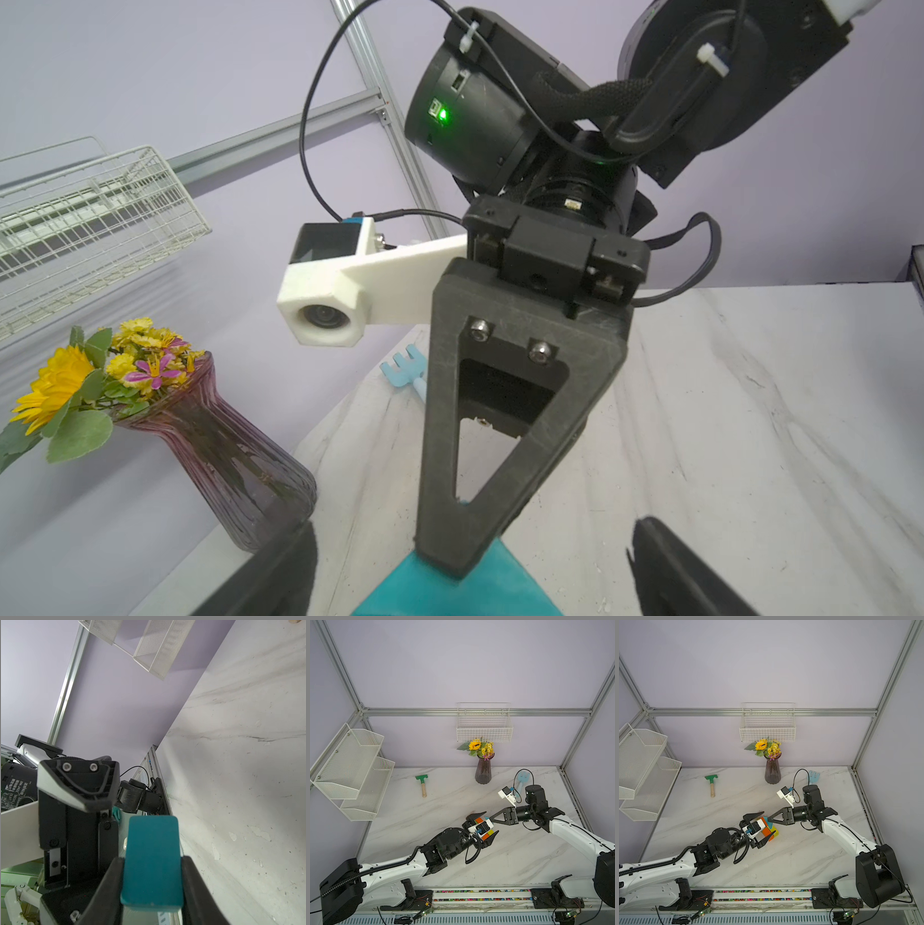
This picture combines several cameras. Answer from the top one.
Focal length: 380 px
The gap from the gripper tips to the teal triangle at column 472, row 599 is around 2 centimeters.
